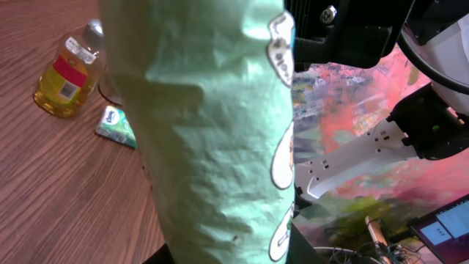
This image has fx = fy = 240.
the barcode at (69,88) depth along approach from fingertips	25 cm
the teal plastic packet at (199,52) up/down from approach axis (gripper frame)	up: 7 cm
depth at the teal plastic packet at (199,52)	5 cm
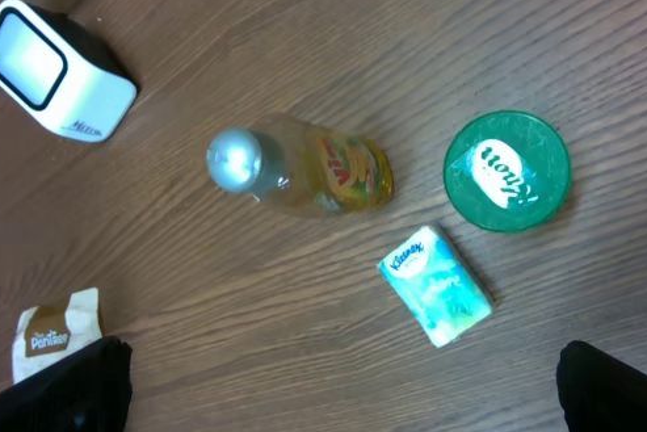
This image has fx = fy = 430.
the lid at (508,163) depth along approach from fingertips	14 cm
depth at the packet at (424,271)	30 cm
